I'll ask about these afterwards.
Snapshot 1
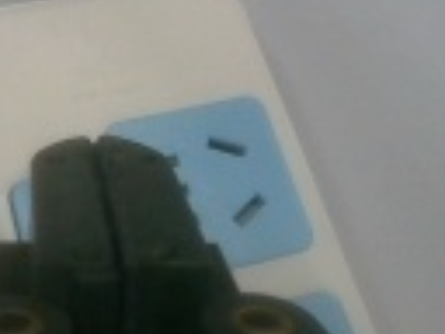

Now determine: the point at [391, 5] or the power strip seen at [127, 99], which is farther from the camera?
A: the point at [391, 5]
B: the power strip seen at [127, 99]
A
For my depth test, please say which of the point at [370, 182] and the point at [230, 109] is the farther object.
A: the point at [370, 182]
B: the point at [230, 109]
A
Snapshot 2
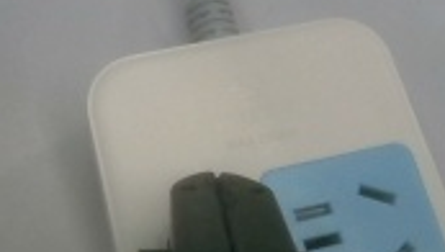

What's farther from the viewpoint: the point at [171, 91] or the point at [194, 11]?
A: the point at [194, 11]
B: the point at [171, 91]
A
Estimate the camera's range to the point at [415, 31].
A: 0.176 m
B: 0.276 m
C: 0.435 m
A
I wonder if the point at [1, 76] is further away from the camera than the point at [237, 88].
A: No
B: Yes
B
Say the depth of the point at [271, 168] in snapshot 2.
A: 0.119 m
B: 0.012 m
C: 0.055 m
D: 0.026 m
A
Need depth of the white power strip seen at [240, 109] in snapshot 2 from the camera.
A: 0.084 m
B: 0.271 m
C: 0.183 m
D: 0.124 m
D
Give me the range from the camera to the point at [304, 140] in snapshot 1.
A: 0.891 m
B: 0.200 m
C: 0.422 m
B
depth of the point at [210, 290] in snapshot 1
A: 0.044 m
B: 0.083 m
B
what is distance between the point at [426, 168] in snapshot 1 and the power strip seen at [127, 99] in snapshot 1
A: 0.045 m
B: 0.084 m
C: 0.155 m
B
